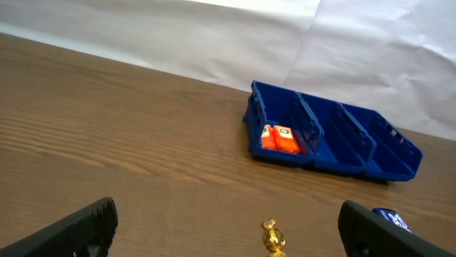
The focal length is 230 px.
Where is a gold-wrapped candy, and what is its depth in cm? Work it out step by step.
Position in the image: (273, 238)
Endpoints: (263, 239), (283, 237)
Size in the image = √((283 − 263)² + (239 − 237)²) = 20 px
Actual size ≈ 2.4 cm
Distance from the camera = focal length × actual size ÷ size in the image = 230 × 2.4 ÷ 20 = 27.6 cm
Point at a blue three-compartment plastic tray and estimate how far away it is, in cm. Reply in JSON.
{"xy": [352, 145], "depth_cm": 42.3}
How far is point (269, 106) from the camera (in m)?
0.49
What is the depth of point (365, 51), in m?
0.56
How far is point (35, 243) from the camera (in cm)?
6.5
